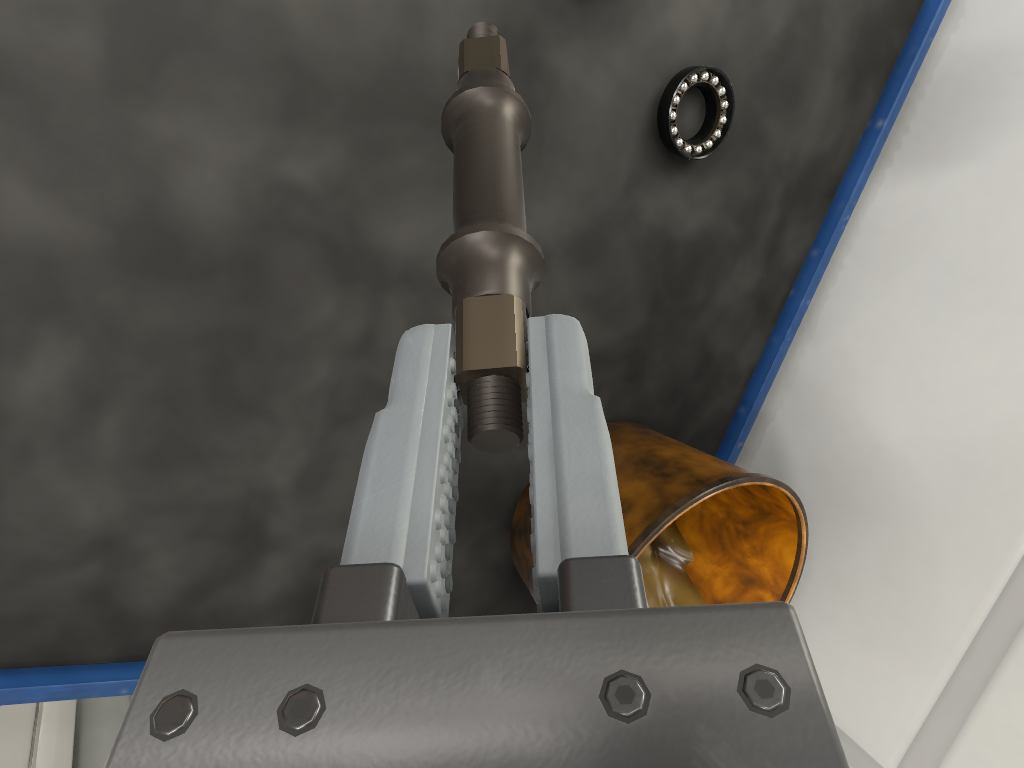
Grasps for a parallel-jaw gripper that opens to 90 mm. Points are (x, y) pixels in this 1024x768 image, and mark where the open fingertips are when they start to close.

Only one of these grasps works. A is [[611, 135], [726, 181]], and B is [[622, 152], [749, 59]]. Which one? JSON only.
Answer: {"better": "B", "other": "slips"}

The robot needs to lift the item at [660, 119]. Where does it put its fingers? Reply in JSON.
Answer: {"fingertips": [[680, 181], [699, 39]]}

